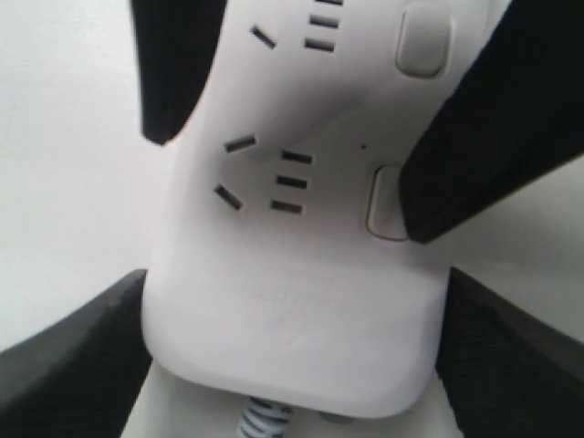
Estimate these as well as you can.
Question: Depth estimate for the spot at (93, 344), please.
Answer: 8.2 cm

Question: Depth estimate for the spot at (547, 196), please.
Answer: 13.5 cm

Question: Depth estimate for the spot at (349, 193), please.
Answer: 10.6 cm

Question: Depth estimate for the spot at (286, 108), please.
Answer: 10.4 cm

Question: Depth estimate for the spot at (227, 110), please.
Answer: 10.4 cm

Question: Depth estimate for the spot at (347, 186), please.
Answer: 10.6 cm

